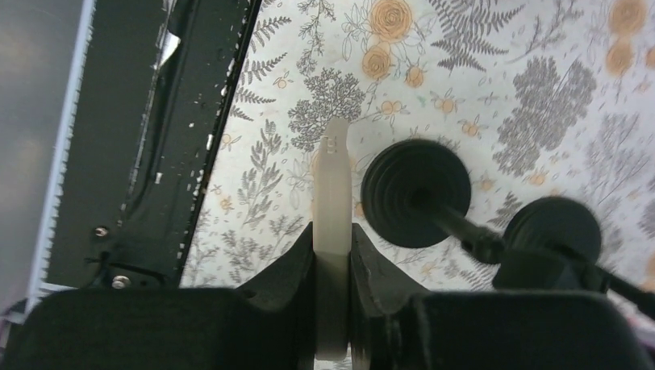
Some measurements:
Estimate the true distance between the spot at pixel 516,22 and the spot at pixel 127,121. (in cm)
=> 37.6 cm
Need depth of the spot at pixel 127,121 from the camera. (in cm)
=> 31.9 cm
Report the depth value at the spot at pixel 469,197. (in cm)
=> 34.9 cm
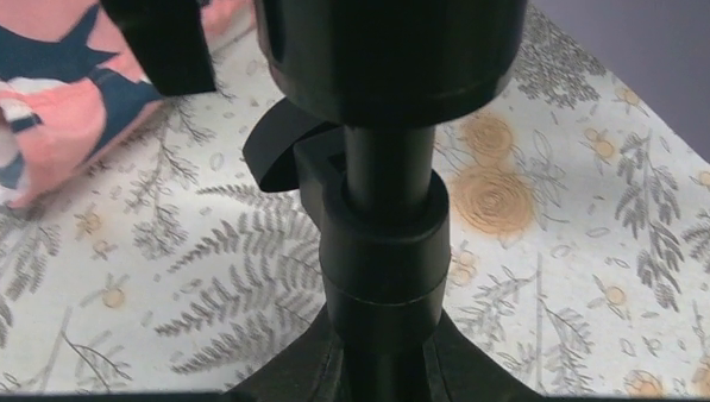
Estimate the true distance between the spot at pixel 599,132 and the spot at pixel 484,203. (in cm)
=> 8.9 cm
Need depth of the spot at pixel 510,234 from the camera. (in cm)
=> 25.5 cm
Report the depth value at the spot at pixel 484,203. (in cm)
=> 26.4 cm
